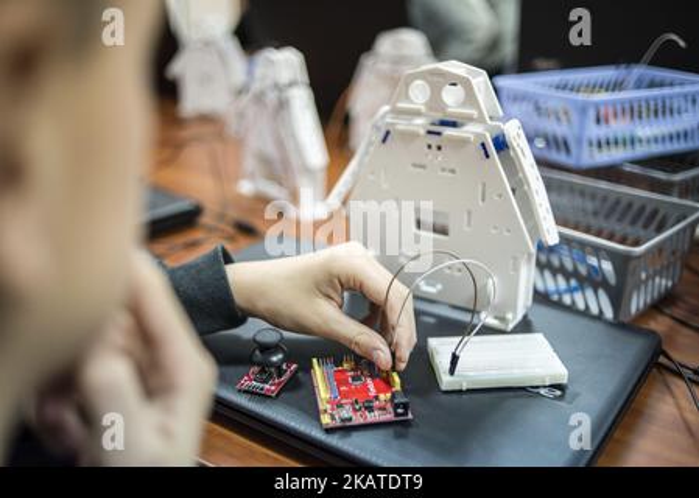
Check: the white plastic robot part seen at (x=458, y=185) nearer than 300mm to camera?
No.
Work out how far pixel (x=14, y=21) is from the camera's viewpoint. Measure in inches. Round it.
The depth is 18in.
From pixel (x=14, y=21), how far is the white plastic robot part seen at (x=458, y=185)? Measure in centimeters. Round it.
The distance is about 44cm.
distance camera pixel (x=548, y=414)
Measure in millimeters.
Approximately 731mm.
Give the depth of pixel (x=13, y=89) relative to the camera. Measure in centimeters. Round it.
46cm.
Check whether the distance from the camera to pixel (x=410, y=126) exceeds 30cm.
Yes.
